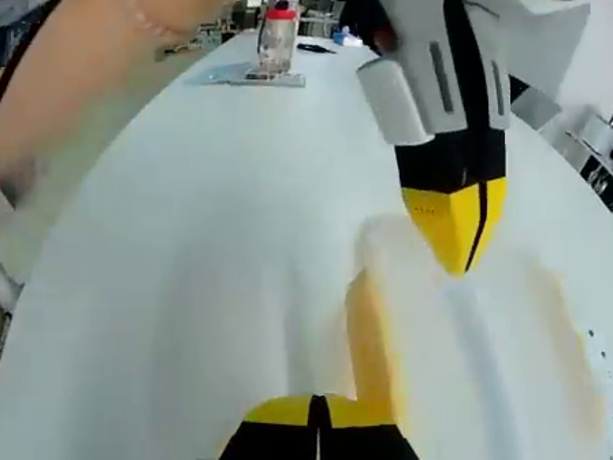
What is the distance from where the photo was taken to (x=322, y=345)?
17.1cm

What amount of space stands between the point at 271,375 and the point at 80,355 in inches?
5.39

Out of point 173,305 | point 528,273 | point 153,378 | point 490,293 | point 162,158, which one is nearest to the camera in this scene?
point 153,378

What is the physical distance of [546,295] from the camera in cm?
22.5

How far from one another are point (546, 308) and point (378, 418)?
0.26 m

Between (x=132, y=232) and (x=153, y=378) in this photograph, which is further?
(x=132, y=232)

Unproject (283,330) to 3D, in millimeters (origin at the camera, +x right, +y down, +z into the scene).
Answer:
(-15, 64, 176)

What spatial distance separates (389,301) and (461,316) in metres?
0.06

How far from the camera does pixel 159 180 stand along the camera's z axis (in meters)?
0.28

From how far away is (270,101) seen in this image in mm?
461

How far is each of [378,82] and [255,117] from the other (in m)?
0.36

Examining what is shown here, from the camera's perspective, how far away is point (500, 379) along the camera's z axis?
158 millimetres

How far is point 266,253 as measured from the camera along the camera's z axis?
22.0cm

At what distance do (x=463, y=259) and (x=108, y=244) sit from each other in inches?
10.17

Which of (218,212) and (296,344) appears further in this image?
(218,212)

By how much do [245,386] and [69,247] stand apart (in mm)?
209

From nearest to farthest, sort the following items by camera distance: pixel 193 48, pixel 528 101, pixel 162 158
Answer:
pixel 162 158
pixel 528 101
pixel 193 48

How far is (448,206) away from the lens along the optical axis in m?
0.10

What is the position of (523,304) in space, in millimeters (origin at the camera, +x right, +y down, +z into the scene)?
(207, 64, 212)

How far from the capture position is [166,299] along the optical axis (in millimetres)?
181

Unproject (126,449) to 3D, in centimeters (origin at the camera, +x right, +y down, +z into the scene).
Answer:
(-10.6, 11.9, 10.4)

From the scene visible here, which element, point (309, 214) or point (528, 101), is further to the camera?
point (528, 101)

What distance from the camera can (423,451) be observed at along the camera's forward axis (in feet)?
0.40
